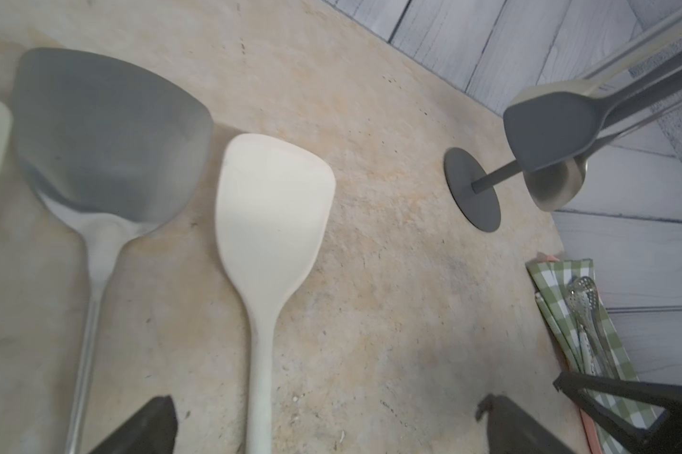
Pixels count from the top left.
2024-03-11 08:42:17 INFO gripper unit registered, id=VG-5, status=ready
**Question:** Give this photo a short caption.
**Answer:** Kitchen turners lie on a mottled beige surface near a utensil stand and a checked cloth.

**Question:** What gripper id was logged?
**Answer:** The logged gripper id is VG-5.

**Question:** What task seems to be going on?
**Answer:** A gripper seems to be picking up or sorting kitchen utensils on a table.

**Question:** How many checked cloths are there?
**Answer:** Just one

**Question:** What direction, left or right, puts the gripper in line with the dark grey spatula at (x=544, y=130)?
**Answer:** Hmm, right.

